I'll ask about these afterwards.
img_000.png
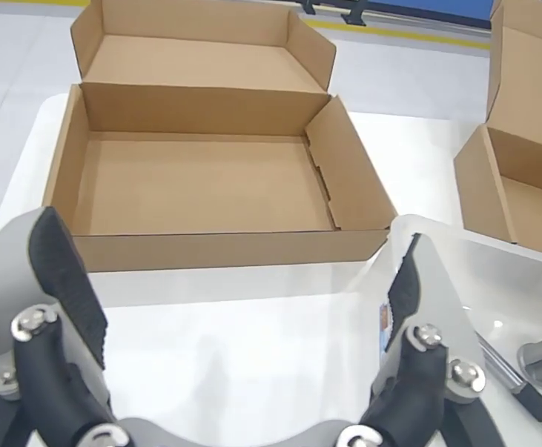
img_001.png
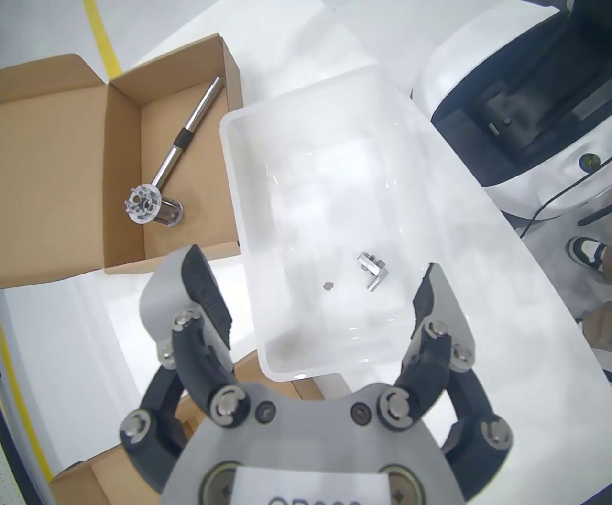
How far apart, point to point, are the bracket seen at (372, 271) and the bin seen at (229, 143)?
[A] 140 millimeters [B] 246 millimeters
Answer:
B
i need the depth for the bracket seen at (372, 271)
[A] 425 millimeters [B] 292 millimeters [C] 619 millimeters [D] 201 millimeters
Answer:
B
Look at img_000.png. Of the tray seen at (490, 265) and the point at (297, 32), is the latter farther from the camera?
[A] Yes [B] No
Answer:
A
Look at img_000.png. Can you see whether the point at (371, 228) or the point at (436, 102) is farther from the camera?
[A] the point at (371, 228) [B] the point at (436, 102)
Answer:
B
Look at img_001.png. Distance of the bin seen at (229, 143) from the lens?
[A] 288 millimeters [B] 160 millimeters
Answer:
A
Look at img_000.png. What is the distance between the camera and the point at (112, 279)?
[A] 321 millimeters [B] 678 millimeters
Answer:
A
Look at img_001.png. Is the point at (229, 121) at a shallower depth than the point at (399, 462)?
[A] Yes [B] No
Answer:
B
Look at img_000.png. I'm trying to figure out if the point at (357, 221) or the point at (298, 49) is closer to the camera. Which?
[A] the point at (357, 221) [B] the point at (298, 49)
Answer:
A
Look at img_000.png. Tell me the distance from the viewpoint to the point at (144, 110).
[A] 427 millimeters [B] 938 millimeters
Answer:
A
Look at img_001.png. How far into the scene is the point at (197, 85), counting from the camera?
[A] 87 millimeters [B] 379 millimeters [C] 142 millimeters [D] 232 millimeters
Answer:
B
